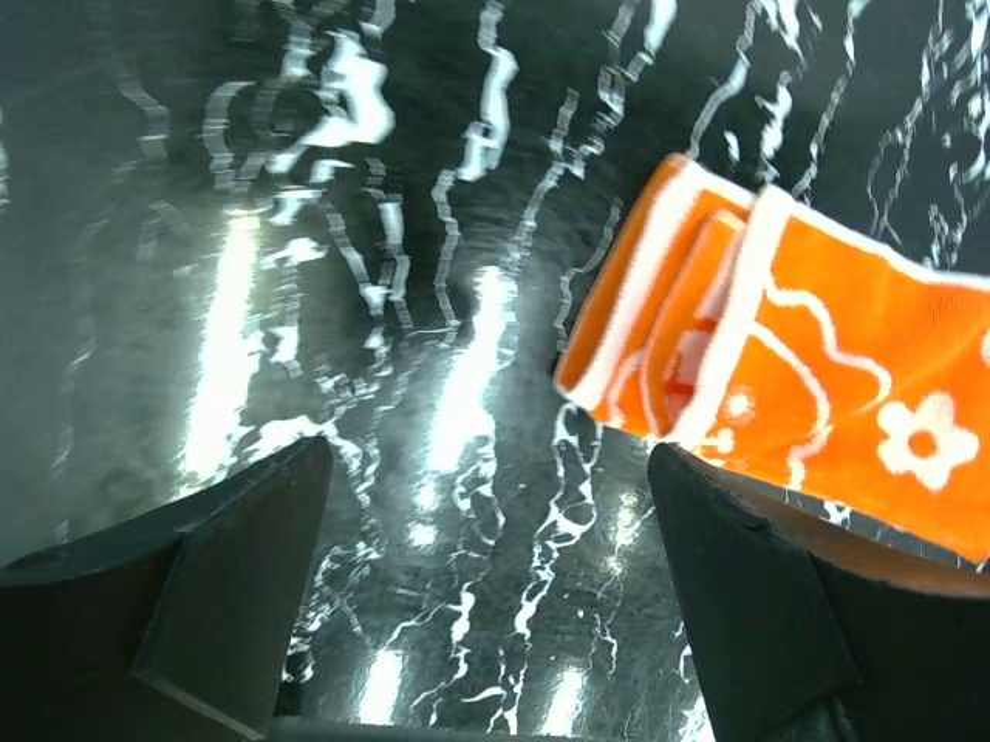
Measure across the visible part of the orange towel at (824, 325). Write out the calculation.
Physical span: about 12.4 cm
Edges: (767, 480), (859, 234)
Span in pixels = sqrt((859 - 767)^2 + (480 - 234)^2) = 263 px
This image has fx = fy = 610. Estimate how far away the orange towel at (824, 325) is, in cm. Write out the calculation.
Distance from the camera = focal length * physical span / span in pixels = 610 * 12.4 / 263 = 28.8 cm
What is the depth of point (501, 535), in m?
0.30
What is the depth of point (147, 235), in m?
0.23
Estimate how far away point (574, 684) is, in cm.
33.3
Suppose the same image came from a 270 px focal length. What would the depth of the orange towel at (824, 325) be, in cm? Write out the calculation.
Distance from the camera = focal length * physical span / span in pixels = 270 * 12.4 / 263 = 12.7 cm
